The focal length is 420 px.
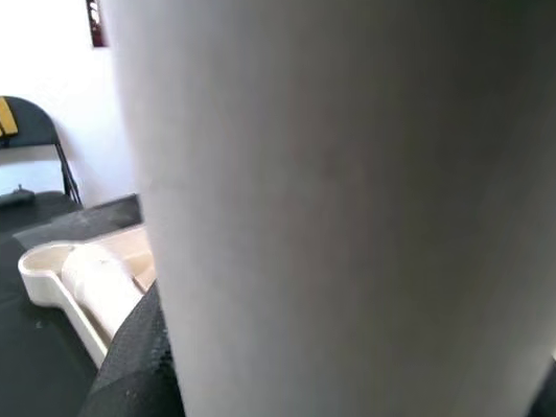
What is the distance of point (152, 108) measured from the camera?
52 mm

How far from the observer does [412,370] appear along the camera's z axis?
2.21 inches

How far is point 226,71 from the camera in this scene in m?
0.047

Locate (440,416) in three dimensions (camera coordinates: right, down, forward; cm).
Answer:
(2.2, 2.9, 6.1)

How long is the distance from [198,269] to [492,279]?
0.120 ft

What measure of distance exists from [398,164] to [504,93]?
13mm

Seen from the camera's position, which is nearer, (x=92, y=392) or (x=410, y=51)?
(x=410, y=51)

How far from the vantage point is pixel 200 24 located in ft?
0.150

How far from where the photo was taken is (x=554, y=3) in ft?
0.139

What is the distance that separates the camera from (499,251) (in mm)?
50

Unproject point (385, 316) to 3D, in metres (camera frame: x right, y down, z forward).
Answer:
(0.013, 0.013, 0.053)

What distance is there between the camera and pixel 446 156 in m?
0.046

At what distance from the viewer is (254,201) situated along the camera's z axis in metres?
0.050

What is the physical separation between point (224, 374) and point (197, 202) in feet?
0.085

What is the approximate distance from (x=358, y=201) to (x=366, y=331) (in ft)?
0.057

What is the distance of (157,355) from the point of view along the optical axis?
65 mm

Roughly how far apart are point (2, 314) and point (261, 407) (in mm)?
407

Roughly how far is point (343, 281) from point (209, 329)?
21 millimetres

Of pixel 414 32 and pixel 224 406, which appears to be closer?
pixel 414 32

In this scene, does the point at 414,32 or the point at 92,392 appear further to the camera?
the point at 92,392

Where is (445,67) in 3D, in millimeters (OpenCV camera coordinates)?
(17, -15, 44)
